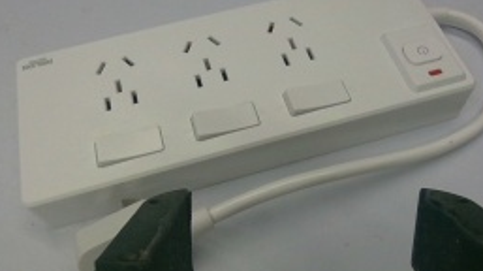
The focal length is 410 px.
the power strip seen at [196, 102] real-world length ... 21.2 centimetres
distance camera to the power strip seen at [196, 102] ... 19.3 centimetres
